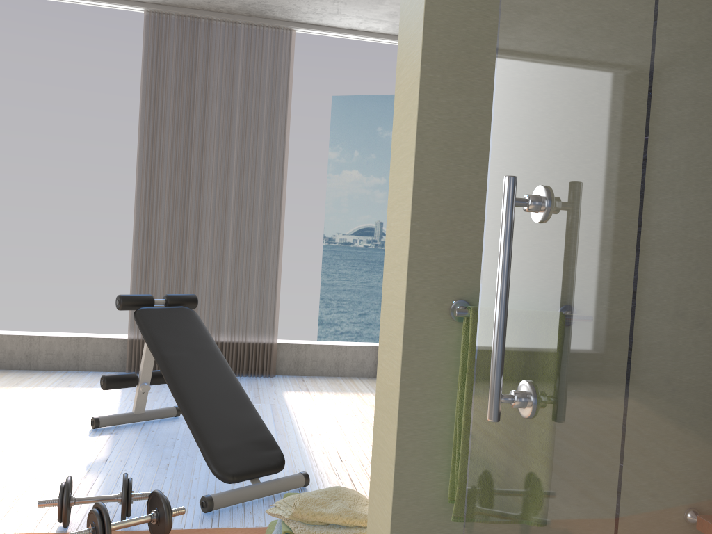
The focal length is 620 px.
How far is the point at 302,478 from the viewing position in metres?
2.67

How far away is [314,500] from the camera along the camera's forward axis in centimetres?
205

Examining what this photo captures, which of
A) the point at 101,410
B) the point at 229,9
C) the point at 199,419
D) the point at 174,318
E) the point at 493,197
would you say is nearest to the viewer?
the point at 493,197

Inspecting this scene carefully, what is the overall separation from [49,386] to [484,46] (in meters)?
3.95

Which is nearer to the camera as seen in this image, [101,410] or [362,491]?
[362,491]

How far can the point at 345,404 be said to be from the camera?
4.19 m

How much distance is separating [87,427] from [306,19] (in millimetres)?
3237

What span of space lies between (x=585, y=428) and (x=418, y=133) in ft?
2.41

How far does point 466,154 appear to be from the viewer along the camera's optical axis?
48.7 inches

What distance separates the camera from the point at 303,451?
3.18 metres

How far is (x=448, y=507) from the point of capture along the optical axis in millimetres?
1265

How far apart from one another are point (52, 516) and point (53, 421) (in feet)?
4.16

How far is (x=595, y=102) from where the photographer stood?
2.13 ft

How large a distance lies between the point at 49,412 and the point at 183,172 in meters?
1.96

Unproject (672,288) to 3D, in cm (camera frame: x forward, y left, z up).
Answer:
(52, -27, -2)

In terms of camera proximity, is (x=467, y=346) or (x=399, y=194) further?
(x=399, y=194)

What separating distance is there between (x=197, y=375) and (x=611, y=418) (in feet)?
8.36

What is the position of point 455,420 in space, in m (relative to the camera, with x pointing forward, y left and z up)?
(1.23, -0.20, -0.31)

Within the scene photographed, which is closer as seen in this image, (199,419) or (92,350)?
(199,419)

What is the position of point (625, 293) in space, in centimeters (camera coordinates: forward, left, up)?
(58, -25, -3)

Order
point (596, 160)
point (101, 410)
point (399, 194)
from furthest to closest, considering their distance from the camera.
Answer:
1. point (101, 410)
2. point (399, 194)
3. point (596, 160)

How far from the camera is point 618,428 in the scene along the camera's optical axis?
0.58 m

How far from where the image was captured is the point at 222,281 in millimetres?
4763
